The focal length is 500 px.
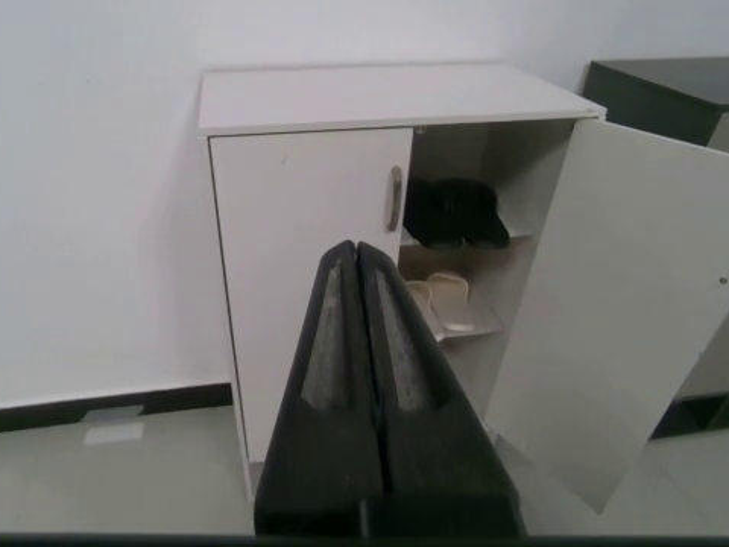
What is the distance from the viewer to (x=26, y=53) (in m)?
0.69

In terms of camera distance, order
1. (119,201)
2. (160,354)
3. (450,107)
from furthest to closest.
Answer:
(160,354)
(119,201)
(450,107)

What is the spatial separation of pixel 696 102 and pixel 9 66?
1.01 metres

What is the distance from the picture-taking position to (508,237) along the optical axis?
799mm

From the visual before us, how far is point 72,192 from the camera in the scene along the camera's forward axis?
2.696ft

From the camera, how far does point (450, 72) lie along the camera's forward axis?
838 millimetres

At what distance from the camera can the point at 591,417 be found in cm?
85.2

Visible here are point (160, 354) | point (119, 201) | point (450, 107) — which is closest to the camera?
point (450, 107)

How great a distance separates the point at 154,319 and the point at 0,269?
0.982 feet

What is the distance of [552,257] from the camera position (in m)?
0.82

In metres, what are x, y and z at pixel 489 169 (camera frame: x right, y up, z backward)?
(0.234, 0.197, -0.967)

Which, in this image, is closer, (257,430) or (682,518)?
(257,430)

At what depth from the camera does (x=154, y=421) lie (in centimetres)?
113.5

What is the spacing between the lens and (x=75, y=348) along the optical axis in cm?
100.4

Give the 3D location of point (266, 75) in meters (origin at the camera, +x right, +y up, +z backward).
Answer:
(-0.157, 0.315, -0.780)

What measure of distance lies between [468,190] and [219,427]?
2.551 ft

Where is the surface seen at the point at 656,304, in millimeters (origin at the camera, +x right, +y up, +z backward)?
(396, -43, -713)

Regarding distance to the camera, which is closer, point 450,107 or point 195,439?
point 450,107

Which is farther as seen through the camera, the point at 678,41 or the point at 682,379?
the point at 678,41

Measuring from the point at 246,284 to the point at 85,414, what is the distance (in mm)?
707

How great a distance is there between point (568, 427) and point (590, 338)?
0.19m

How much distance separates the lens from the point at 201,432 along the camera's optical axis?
3.705ft

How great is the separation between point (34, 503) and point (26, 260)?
522 mm
